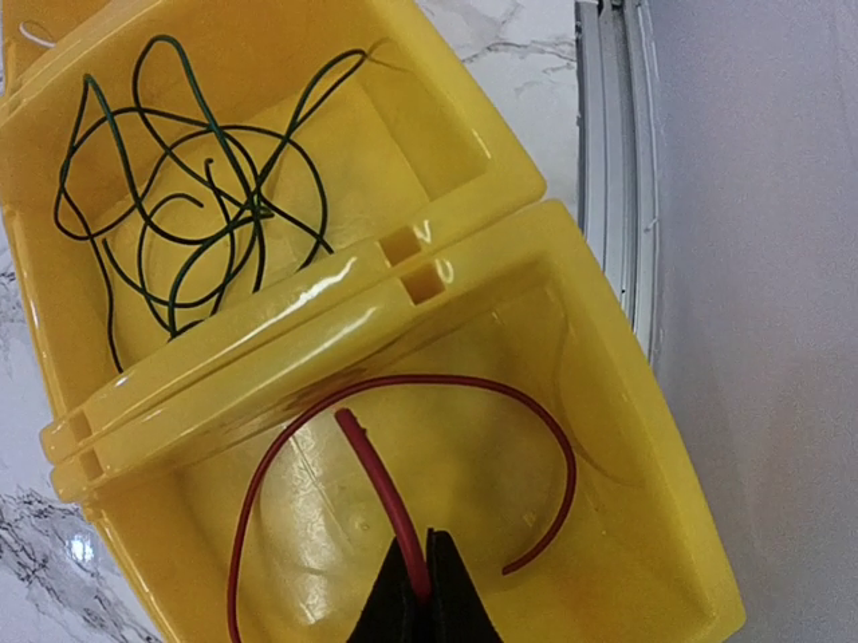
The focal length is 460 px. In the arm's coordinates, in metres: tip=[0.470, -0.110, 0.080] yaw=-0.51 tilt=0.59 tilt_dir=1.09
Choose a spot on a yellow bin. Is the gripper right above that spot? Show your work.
Yellow bin: pixel (310, 336)
Where the gripper would land: (423, 552)
Gap right in the image ≈ -0.022 m
Gap up in the image ≈ 0.047 m
Image right, in the arm's axes = (cos(yaw), sin(yaw)) = (cos(-0.51), sin(-0.51)) = (0.873, -0.488)
Image up, in the arm's axes = (-sin(yaw), cos(yaw)) = (0.488, 0.873)
Move = gap right · image right + gap up · image up = -0.022 · (0.873, -0.488) + 0.047 · (0.488, 0.873) = (0.004, 0.052) m
Target = tip + move = (0.470, -0.110) + (0.004, 0.052) = (0.474, -0.058) m
Distance to move = √(0.004² + 0.052²) = 0.052 m
Lined up (within 0.02 m)? 0.052 ≥ 0.02, so no
